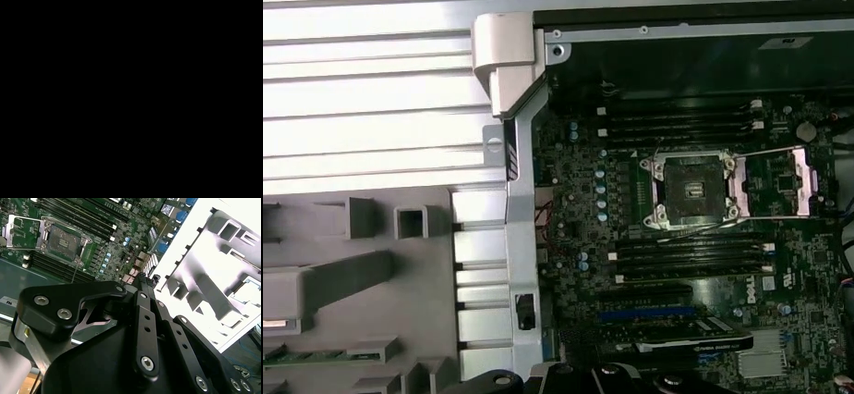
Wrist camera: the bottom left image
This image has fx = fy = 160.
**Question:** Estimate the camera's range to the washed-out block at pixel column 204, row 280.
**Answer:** Approximately 36.1 centimeters.

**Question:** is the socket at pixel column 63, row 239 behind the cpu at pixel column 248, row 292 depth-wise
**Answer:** Nope.

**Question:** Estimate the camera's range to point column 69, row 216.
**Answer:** Approximately 30.0 centimeters.

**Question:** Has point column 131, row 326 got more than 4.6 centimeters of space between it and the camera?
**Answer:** Yep.

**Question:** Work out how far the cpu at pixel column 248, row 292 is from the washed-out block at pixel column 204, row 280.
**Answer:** Approximately 11.3 centimeters.

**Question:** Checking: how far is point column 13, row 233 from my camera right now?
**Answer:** Approximately 32.0 centimeters.

